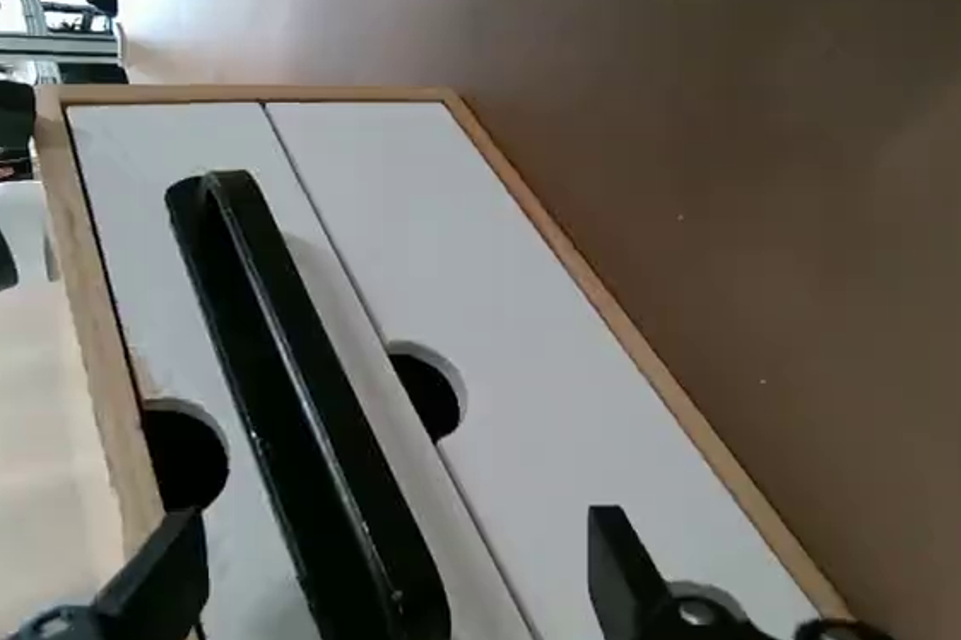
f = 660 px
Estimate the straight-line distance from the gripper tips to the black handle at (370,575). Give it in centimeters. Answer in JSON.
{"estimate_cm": 1.8}
